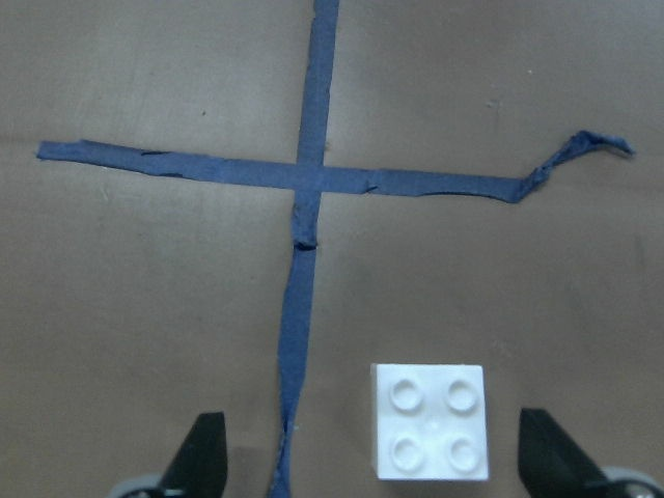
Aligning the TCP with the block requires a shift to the right.
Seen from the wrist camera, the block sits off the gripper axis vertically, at 1.0 cm up.
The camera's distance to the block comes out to 14.3 cm.
